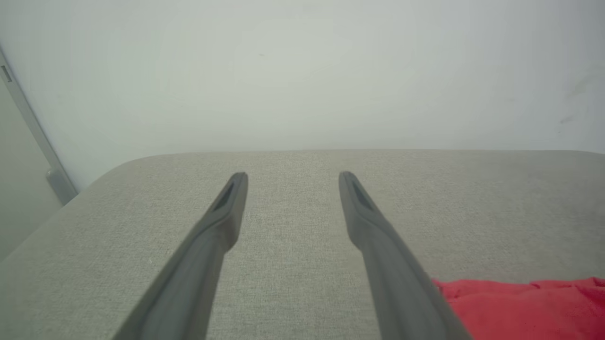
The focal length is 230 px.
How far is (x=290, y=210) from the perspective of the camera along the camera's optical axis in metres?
0.300

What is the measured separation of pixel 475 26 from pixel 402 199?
0.479 m

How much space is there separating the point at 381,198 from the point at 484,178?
0.185 meters

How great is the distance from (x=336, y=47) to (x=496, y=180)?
403 mm

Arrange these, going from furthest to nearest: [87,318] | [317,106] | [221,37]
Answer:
[317,106] > [221,37] > [87,318]

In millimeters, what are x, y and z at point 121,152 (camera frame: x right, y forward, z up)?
(-507, 652, 24)

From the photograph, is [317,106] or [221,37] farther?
[317,106]

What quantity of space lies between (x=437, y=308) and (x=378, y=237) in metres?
0.023

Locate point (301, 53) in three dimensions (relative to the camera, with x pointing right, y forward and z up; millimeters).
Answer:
(3, 530, 246)

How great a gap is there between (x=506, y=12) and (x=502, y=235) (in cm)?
53.2

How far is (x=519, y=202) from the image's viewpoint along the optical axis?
30.8cm

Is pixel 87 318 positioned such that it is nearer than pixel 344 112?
Yes

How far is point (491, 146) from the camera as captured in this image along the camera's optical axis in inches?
25.66

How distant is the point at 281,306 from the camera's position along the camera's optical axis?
0.198 metres

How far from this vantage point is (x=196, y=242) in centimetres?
6.7

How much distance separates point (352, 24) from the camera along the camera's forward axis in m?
0.502

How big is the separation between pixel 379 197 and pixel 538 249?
0.177 meters

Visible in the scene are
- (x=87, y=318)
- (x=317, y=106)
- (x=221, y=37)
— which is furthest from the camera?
(x=317, y=106)

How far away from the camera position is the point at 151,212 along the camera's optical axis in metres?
0.303

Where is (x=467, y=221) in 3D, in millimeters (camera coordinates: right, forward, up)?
(205, 280, -74)

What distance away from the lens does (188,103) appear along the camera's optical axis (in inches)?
22.96

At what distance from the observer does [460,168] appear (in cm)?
38.8

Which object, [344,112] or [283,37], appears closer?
[283,37]
